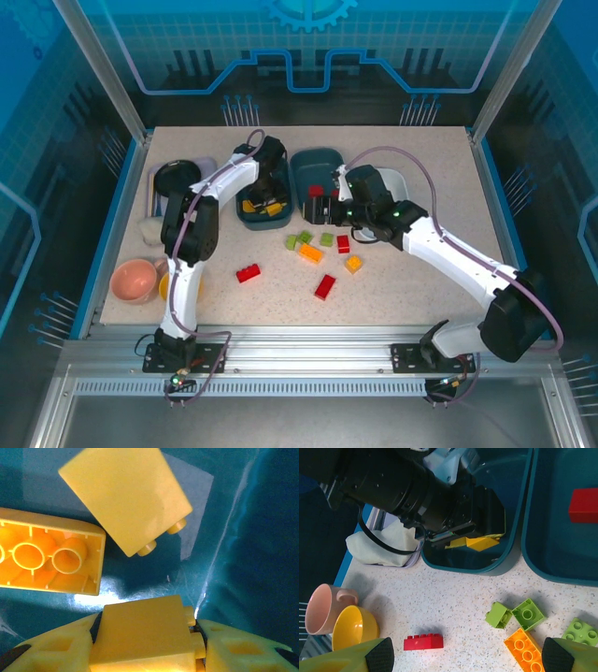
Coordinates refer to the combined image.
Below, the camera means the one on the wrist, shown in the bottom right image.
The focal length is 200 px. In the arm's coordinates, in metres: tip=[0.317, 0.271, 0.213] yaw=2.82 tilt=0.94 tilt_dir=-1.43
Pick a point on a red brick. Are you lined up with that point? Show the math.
Red brick: pixel (590, 504)
Going straight down, the gripper lands at: (551, 645)
Error right in the image: about 0.075 m
Error up in the image: about 0.160 m
Image right, in the arm's axes = (cos(yaw), sin(yaw)) = (cos(2.82), sin(2.82)) = (-0.949, 0.316)
Image up, in the arm's axes = (-sin(yaw), cos(yaw)) = (-0.316, -0.949)
Move = error right * image right + error up * image up = 0.075 * (-0.949, 0.316) + 0.160 * (-0.316, -0.949) = (-0.122, -0.128) m
Target = tip + move = (0.317, 0.271) + (-0.122, -0.128) = (0.195, 0.143) m
Length of the move = sqrt((-0.122)^2 + (-0.128)^2) = 0.177 m
Lined up (within 0.02 m)? 0.177 >= 0.02, so no
